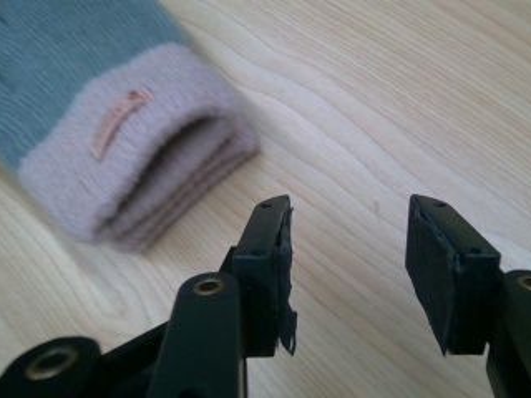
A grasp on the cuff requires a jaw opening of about 79 millimetres.
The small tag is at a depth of 132 millimetres.
